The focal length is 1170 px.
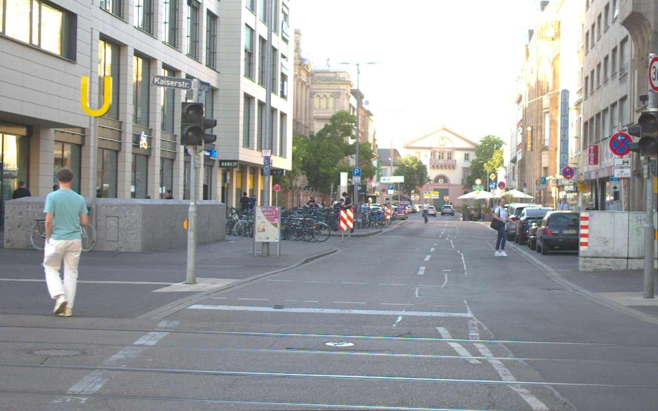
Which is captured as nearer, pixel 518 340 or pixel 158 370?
pixel 158 370

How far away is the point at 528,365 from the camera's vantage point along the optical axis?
1199 centimetres

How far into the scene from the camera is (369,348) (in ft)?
43.4

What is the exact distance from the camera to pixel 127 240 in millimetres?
29711

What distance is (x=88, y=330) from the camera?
46.2 feet

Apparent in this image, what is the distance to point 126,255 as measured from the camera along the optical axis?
2945 centimetres

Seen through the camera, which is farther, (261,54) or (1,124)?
(261,54)

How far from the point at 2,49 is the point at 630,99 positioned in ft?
122

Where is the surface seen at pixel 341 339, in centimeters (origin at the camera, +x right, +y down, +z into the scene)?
(17, 161, 1372)

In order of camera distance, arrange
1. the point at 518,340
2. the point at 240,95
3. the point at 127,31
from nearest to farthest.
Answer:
the point at 518,340
the point at 127,31
the point at 240,95

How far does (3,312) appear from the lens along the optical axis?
52.0 ft

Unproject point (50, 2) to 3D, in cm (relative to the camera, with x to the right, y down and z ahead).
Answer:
(-886, -634, 3769)

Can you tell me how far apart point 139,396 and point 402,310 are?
27.8 feet

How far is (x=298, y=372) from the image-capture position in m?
11.0

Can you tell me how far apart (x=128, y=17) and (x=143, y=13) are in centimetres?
69

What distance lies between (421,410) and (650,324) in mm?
8571

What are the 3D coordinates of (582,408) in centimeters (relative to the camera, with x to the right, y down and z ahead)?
(205, 165, 940)

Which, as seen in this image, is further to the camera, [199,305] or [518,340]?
[199,305]

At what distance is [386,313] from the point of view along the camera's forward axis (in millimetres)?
16930

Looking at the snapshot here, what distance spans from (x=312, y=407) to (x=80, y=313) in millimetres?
6162

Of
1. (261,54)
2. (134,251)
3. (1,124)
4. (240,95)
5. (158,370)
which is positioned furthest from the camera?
(261,54)

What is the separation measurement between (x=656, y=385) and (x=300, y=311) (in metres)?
6.96

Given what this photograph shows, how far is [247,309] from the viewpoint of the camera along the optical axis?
16881mm
